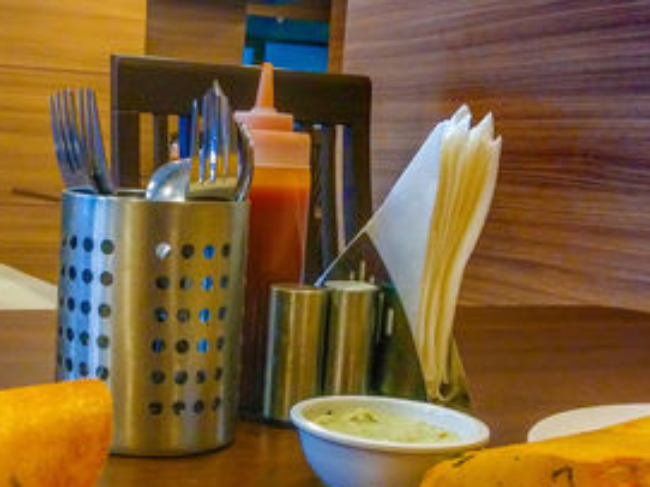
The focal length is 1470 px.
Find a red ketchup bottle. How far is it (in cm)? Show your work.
Location: (272, 226)
Edges: (255, 416), (269, 63)
Size in pixels = √((269 − 255)² + (416 − 63)²) = 353 px
Actual size ≈ 20.5 cm
Distance = focal length × actual size / size in pixels = 1470 × 20.5 / 353 = 85.4 cm
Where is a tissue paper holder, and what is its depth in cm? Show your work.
Location: (394, 334)
Edges: (346, 248), (437, 404)
Size in pixels = √((437 − 346)² + (404 − 248)²) = 181 px
Actual size ≈ 10.4 cm
Distance = focal length × actual size / size in pixels = 1470 × 10.4 / 181 = 84.5 cm
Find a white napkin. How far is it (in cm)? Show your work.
Location: (437, 231)
Edges: (430, 399), (459, 109)
Size in pixels = √((459 − 430)² + (399 − 109)²) = 291 px
Actual size ≈ 16.3 cm
Distance = focal length × actual size / size in pixels = 1470 × 16.3 / 291 = 82.3 cm
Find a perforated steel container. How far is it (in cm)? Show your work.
Location: (154, 315)
Edges: (133, 193), (178, 454)
Size in pixels = √((178 − 133)² + (454 − 193)²) = 265 px
Actual size ≈ 13.9 cm
Distance = focal length × actual size / size in pixels = 1470 × 13.9 / 265 = 77.1 cm
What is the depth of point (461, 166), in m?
0.81
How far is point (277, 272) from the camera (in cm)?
87.4
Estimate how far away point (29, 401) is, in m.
0.62
